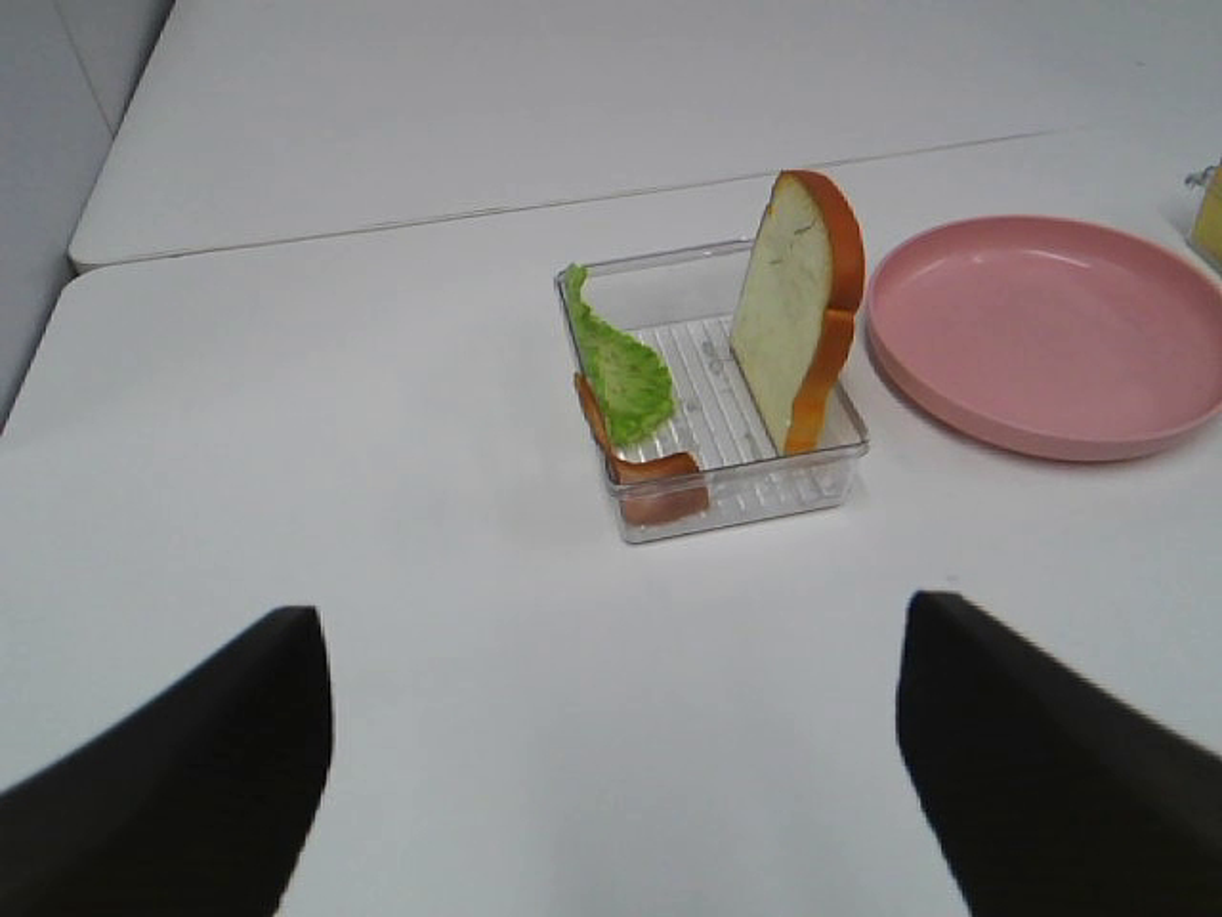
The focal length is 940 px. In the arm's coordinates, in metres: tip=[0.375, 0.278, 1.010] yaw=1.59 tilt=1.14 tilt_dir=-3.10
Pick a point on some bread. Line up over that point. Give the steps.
Bread: pixel (791, 335)
Going straight down, the gripper lands: below the image
Gap right in the image ≈ 0.096 m
Gap up in the image ≈ 0.315 m
Image right, in the arm's axes = (cos(yaw), sin(yaw)) = (cos(1.59), sin(1.59)) = (-0.019, 1.000)
Image up, in the arm's axes = (-sin(yaw), cos(yaw)) = (-1.000, -0.019)
Move = gap right × image right + gap up × image up = 0.096 × (-0.019, 1.000) + 0.315 × (-1.000, -0.019) = (-0.317, 0.090) m
Target = tip + move = (0.375, 0.278) + (-0.317, 0.090) = (0.058, 0.368) m
Distance to move = √((-0.317)² + 0.090²) = 0.330 m
Lined up to begin with (within 0.02 m)? 0.330 ≥ 0.02, so no
